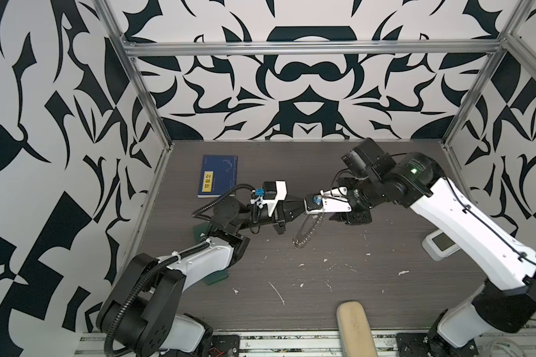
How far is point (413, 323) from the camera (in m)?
0.809
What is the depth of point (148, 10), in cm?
86.7
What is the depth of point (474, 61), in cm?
100.8
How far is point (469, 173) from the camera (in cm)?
116.1
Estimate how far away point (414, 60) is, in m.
1.005
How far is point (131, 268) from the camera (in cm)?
46.5
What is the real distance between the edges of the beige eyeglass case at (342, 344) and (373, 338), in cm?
8.1
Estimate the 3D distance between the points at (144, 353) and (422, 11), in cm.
105.8
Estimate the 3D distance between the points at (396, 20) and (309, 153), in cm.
57.3
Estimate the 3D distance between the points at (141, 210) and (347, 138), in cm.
86.0
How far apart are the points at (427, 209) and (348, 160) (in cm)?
16.1
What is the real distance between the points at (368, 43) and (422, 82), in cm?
25.9
